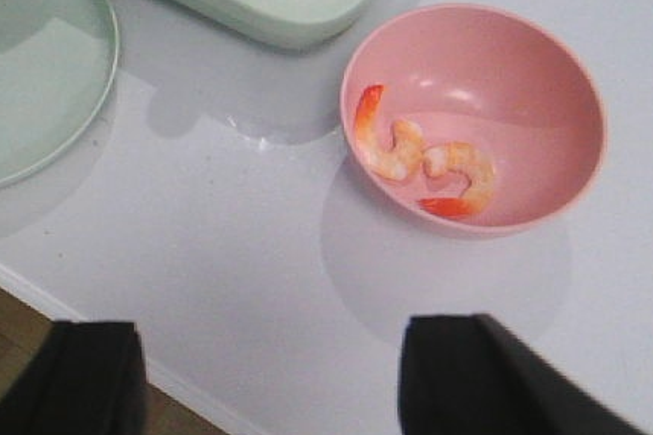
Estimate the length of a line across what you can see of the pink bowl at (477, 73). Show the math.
Physical size ≈ 13.1 cm
Edge pixels: (365, 41), (580, 196)
Apparent size = sqrt((580 - 365)^2 + (196 - 41)^2) = 265 px
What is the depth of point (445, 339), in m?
0.110
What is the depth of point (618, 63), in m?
0.465
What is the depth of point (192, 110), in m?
0.442
